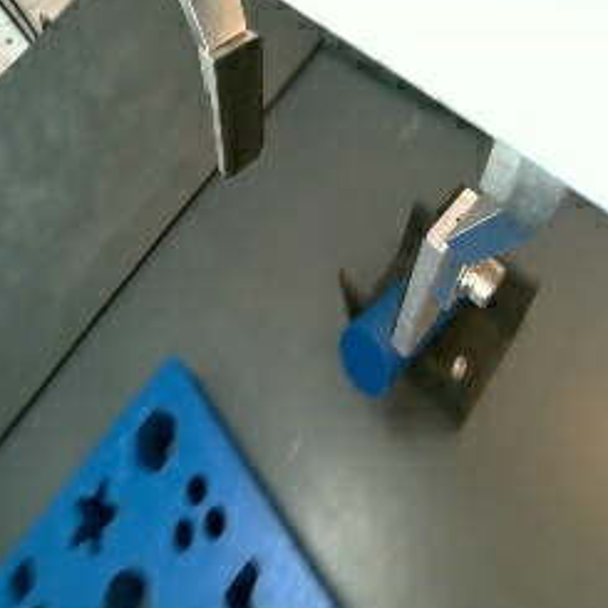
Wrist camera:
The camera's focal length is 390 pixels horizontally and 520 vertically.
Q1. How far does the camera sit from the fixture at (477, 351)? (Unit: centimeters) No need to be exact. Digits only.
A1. 34

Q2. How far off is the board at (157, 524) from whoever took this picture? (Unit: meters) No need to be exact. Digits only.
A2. 0.30

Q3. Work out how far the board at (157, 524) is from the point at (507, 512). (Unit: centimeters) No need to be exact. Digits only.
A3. 27

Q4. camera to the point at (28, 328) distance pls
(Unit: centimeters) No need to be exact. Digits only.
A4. 43

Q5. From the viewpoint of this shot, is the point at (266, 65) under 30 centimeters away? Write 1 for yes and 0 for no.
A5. 0

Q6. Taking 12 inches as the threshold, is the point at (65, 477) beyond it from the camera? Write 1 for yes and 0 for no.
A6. 1

